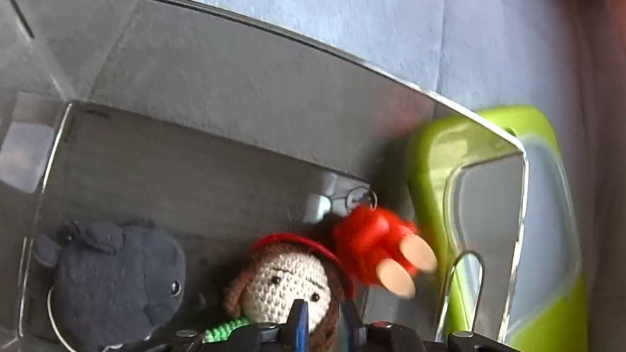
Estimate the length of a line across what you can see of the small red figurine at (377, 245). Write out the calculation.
True size ≈ 6.7 cm
Edge pixels: (342, 219), (416, 274)
Size in pixels = sqrt((416 - 342)^2 + (274 - 219)^2) = 92 px
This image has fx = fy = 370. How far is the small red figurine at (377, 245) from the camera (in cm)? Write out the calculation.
Depth = focal length * true size / size in pixels = 370 * 6.7 / 92 = 26.9 cm
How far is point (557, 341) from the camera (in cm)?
37.0
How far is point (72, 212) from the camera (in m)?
0.232
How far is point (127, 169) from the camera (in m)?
0.251
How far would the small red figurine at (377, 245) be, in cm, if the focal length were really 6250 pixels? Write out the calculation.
Depth = focal length * true size / size in pixels = 6250 * 6.7 / 92 = 455.2 cm
